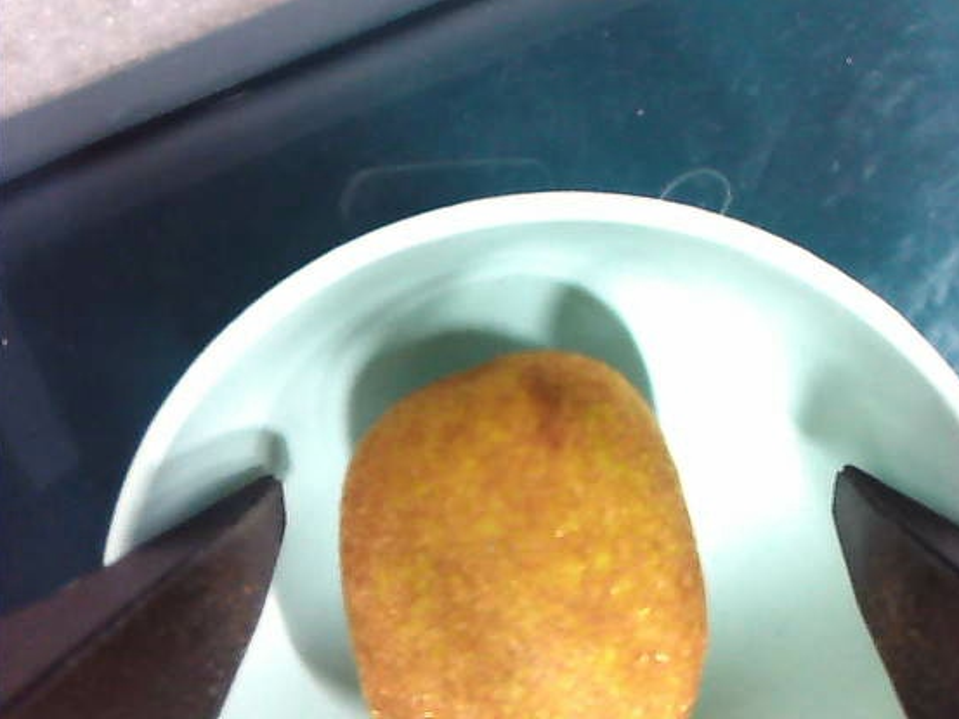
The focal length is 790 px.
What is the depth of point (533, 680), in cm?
10.6
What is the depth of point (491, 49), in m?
0.150
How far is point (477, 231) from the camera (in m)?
0.100
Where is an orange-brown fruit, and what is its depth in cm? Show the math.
Pixel: (524, 537)
Edges: (340, 534), (692, 534)
Size in the image = 692 − 340 = 352 px
Real size ≈ 5.3 cm
Distance from the camera = focal length × real size ÷ size in the image = 790 × 5.3 ÷ 352 = 11.9 cm
